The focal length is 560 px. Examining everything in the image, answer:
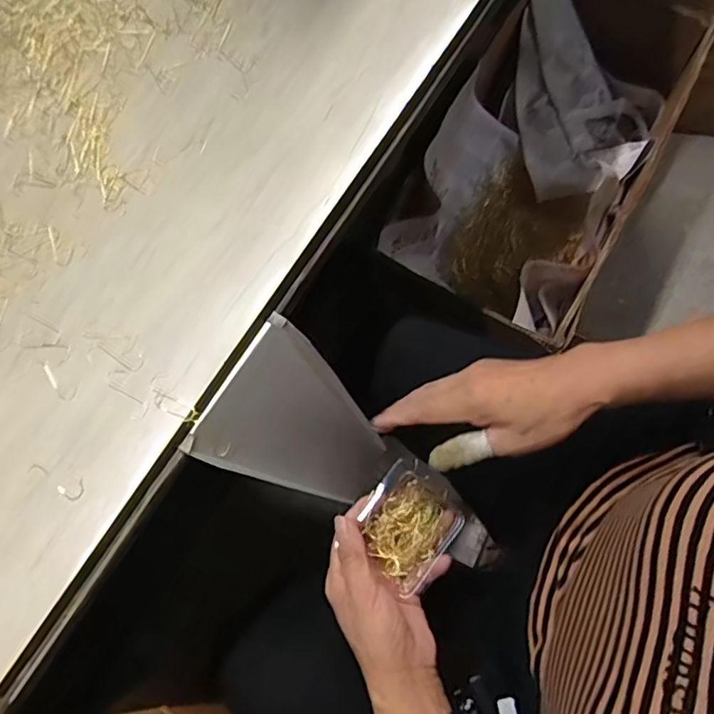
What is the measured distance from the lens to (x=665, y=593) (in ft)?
0.884

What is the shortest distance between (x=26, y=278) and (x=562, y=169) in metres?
0.804

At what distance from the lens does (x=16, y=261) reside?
42.5cm

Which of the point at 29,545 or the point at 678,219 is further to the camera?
the point at 678,219

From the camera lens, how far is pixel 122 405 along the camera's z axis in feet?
1.276

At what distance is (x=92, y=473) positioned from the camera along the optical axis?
1.245ft

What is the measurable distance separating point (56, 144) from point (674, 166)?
56.24 inches

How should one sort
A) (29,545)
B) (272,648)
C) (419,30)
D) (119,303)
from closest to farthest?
1. (29,545)
2. (119,303)
3. (419,30)
4. (272,648)

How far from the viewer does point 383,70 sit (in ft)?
1.495

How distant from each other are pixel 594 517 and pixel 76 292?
42.4 centimetres

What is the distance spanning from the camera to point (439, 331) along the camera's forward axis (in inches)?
23.28

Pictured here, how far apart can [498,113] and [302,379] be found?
2.443 ft

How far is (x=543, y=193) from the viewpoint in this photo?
90.2 cm

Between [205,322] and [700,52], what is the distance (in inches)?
35.90

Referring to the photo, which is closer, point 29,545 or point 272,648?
point 29,545

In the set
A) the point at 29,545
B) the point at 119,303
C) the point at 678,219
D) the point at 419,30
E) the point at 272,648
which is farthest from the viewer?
the point at 678,219

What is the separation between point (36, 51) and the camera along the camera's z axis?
483 mm

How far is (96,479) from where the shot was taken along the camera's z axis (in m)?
0.378

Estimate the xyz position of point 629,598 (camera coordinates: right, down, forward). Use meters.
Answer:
(0.141, 0.125, 0.288)

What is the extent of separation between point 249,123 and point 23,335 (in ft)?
0.785

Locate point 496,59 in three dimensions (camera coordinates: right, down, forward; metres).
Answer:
(0.231, -0.493, 0.919)

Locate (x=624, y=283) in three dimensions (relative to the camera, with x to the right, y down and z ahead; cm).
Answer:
(61.9, -17.0, 128.4)
